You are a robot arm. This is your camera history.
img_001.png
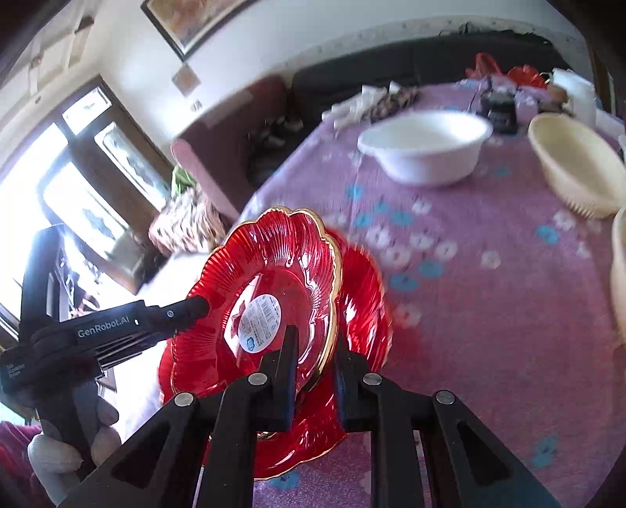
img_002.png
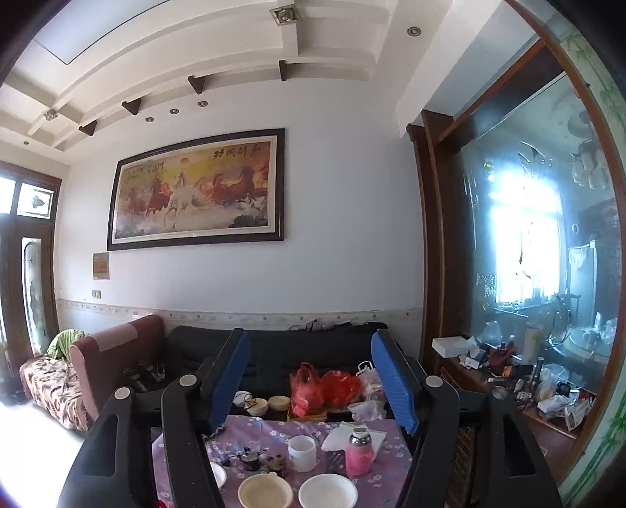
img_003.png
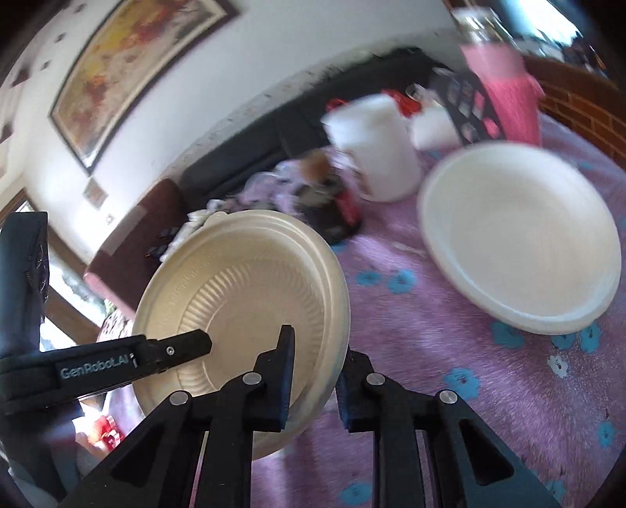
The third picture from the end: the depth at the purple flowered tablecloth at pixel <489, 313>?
0.129 m

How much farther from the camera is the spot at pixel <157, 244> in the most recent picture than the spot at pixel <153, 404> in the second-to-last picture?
1.203 m

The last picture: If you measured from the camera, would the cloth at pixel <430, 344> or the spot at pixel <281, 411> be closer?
The spot at pixel <281, 411>

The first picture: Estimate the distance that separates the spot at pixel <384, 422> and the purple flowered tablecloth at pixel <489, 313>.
0.127 m

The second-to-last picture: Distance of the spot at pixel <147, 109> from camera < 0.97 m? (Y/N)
N

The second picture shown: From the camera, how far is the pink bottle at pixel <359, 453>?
0.530 m

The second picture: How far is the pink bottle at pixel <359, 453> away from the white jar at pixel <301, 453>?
0.172 m

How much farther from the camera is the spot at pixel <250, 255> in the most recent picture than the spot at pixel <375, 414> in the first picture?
0.093 m

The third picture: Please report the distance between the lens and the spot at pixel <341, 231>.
0.241 m

